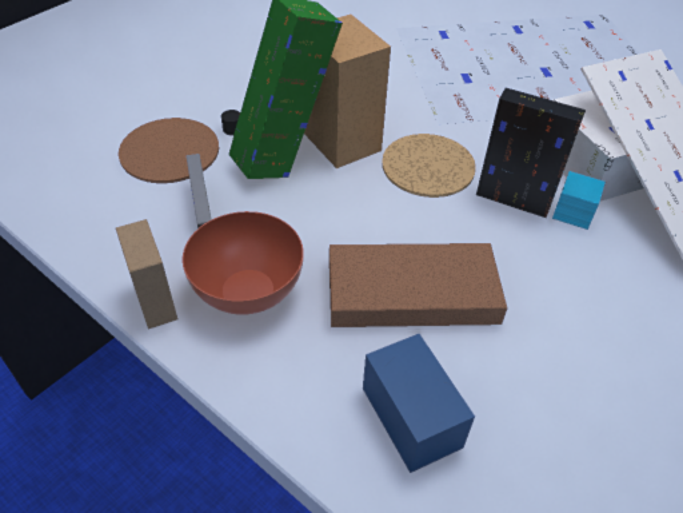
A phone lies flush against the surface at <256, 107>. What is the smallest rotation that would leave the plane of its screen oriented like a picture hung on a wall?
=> ~22 deg.
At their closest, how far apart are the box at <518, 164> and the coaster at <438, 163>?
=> ~1.0 cm.
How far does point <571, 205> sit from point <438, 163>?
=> ~14.0 cm.
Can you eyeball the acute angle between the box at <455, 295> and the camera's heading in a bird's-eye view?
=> ~86 deg.
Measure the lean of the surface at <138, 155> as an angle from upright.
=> ~90 deg.
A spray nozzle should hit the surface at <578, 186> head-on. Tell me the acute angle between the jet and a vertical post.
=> ~0 deg.
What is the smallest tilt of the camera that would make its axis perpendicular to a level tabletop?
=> ~42 deg.
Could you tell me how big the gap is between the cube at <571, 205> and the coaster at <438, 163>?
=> ~8.6 cm.
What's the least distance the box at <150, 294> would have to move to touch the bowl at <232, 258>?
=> ~1.4 cm.
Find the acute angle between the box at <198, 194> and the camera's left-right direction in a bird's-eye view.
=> ~75 deg.
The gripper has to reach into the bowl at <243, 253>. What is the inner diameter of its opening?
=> ~9.5 cm.
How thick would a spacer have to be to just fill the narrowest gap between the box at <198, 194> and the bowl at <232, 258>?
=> ~0.9 cm.
